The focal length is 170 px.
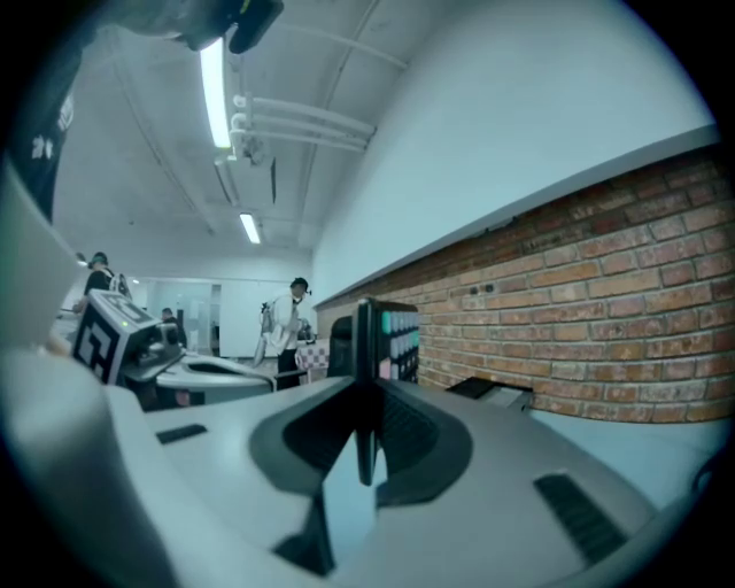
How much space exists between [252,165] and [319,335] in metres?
3.419

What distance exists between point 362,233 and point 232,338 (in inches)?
163.51

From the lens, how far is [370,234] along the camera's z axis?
1239mm

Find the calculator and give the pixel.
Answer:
[388, 334]

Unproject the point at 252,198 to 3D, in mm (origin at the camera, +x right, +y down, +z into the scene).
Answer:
(-1620, -1325, 1952)

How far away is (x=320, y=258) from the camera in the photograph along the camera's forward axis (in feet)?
10.279

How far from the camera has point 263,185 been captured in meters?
1.765

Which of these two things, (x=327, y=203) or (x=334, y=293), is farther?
(x=327, y=203)

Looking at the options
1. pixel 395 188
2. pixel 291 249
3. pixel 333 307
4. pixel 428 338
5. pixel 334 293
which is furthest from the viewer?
pixel 291 249

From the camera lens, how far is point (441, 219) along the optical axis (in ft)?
2.087

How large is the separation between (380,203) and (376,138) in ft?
2.441

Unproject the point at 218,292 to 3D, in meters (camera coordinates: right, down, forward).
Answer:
(-3.720, -0.022, 3.493)

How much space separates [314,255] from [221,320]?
283.2 cm

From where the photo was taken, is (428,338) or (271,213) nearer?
(428,338)

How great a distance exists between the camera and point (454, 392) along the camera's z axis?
48.7 cm

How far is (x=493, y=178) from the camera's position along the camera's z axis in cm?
41.9

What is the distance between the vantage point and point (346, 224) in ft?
5.890

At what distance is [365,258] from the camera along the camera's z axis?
1.294m
